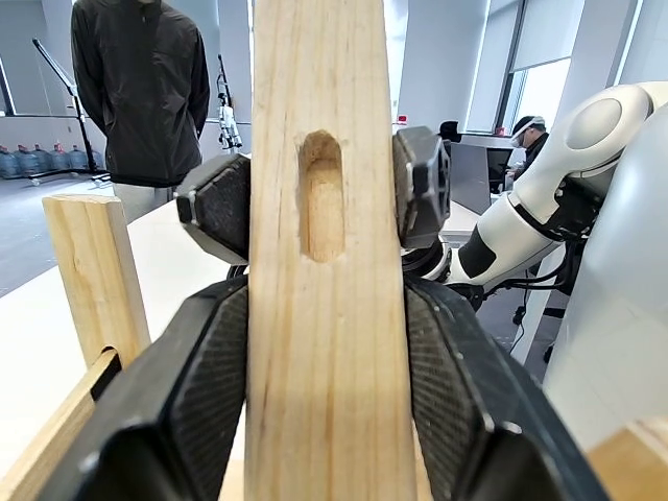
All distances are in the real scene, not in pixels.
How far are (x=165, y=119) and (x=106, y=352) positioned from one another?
44.49 inches

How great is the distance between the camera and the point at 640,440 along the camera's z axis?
57mm

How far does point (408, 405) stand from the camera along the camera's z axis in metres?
0.075

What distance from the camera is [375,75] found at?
9.5 centimetres

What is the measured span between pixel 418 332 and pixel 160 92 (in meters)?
1.303

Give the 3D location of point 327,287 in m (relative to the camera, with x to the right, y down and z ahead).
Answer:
(-0.002, 0.005, 0.080)

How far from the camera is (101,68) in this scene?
1.014 meters

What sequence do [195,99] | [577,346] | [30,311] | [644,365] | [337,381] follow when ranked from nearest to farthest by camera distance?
1. [337,381]
2. [644,365]
3. [577,346]
4. [30,311]
5. [195,99]

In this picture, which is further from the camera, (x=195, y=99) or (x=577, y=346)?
(x=195, y=99)

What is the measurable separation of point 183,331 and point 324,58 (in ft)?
0.286

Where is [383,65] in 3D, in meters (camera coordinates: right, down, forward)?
(0.015, -0.061, 0.096)

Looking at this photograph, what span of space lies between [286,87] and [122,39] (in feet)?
4.256

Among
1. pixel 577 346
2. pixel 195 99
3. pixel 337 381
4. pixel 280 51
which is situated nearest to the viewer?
pixel 337 381

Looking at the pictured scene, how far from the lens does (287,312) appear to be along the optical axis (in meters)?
0.078

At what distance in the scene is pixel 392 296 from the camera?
3.12 inches

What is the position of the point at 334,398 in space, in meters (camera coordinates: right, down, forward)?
(0.000, 0.031, 0.074)

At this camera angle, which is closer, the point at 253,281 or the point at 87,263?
the point at 253,281

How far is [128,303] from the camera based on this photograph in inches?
7.77

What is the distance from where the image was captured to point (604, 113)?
249 mm

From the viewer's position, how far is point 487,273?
345 mm

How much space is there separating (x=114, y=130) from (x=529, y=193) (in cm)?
126.0

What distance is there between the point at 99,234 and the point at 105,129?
119.8 cm

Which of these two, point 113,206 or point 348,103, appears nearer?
point 348,103
